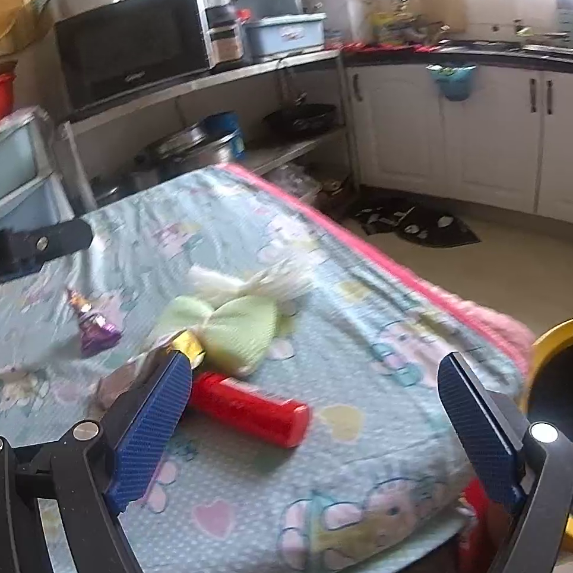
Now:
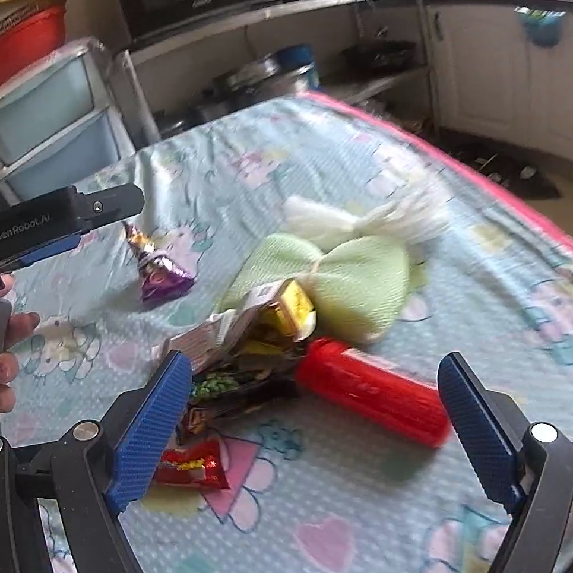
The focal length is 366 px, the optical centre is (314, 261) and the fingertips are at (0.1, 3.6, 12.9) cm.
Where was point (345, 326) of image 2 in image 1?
[224, 363]
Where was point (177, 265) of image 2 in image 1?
[109, 321]
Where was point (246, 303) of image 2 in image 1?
[151, 347]
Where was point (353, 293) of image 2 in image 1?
[229, 339]
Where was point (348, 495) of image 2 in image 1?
[228, 483]
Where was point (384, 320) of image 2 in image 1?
[251, 358]
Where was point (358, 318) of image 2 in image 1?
[232, 357]
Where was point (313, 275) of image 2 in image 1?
[203, 327]
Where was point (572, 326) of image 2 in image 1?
[413, 356]
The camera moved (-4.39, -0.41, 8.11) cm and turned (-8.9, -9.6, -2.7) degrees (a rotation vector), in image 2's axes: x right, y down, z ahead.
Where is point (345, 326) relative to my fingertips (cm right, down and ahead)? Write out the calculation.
Match in image 1: (224, 363)
Lens distortion: too large to triangulate
Estimated depth ≈ 21.2 cm
Right of the camera = (x − centre x) × depth / focal length = (345 − 314) × 21.2 / 366 = 1.8 cm
Down from the camera = (y − centre y) × depth / focal length = (326 − 261) × 21.2 / 366 = 3.8 cm
Offset = (right, down, depth) − fingertips = (1.8, 3.8, 21.2) − (0.1, 3.6, 12.9) = (1.7, 0.2, 8.3) cm
Between the fingers? no
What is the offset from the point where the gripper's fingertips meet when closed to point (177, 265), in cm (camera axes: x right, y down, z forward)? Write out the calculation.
Match in image 1: (109, 321)
Lens distortion: too large to triangulate
Estimated depth ≈ 31.2 cm
Right of the camera ≈ -12.3 cm
Down from the camera ≈ 0.3 cm
Offset = (right, down, depth) − fingertips = (-12.3, 0.3, 31.2) − (0.1, 3.6, 12.9) = (-12.4, -3.3, 18.3) cm
Between the fingers? no
